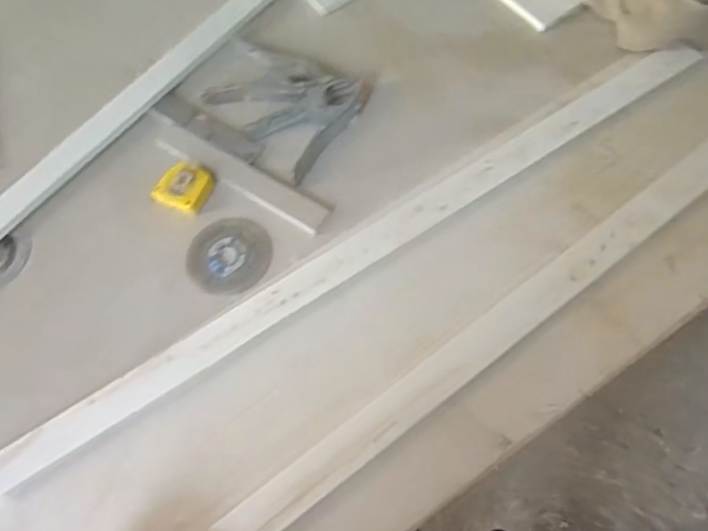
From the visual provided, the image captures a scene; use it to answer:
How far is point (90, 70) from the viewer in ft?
2.621

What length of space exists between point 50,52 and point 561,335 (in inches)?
31.46

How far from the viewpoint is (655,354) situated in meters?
1.380

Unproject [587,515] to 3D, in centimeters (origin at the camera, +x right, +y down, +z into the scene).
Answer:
(56.2, 59.9, 128.0)

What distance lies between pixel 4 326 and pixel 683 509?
146.5cm

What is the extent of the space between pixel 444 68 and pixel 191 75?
33.2cm

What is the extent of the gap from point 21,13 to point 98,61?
139 mm

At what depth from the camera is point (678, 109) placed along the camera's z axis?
0.635 meters

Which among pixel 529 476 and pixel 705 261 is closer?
pixel 705 261

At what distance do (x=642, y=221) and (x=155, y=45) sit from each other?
73.3 cm

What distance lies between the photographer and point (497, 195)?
0.604 metres

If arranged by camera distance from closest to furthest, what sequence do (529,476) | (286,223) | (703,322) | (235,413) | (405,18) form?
(235,413), (286,223), (405,18), (529,476), (703,322)

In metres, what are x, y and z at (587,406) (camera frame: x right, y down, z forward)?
(0.599, 0.362, 1.366)

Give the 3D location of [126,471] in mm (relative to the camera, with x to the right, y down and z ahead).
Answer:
(-220, 200, 526)

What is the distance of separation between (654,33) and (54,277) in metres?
0.768

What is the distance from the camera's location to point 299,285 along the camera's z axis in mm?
578

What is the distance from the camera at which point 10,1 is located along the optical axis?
0.827 metres

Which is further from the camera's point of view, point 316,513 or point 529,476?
point 529,476

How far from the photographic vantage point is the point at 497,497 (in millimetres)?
1272

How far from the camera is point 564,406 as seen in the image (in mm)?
508

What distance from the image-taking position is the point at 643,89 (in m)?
0.644

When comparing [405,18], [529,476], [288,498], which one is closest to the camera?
[288,498]
